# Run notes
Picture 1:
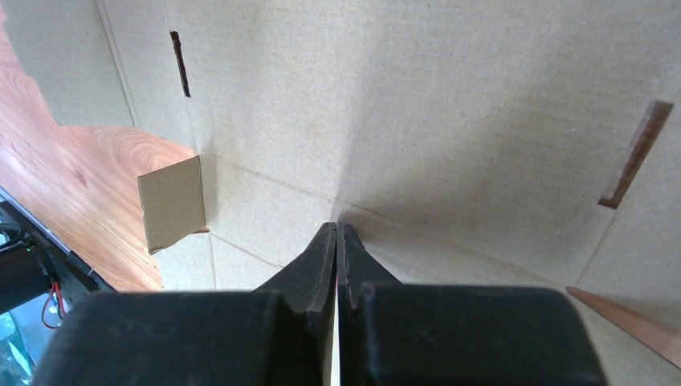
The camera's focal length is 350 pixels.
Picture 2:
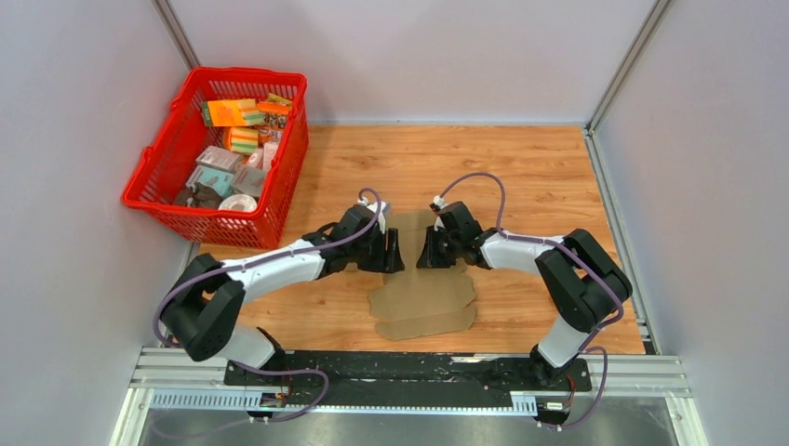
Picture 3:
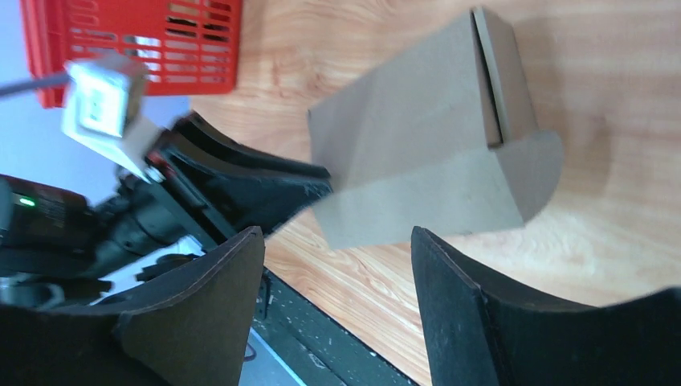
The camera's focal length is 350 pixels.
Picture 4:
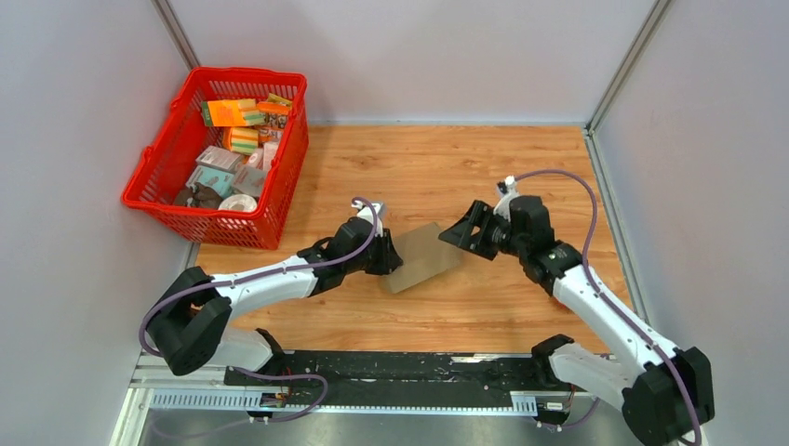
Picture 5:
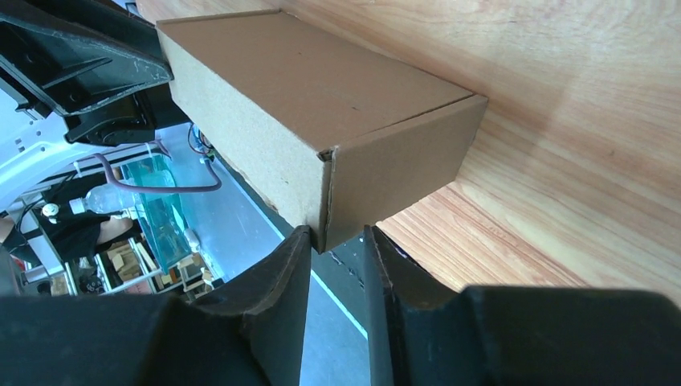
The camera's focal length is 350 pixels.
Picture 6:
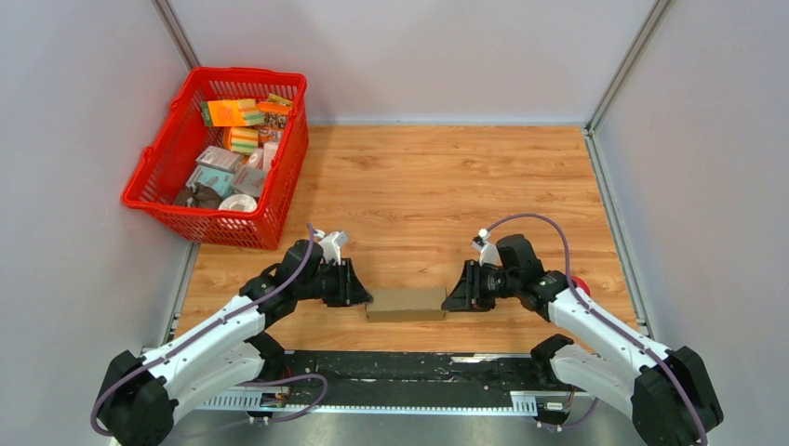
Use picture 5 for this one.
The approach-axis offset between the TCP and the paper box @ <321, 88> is 5 centimeters.
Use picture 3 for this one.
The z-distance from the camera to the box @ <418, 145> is 23 centimeters.
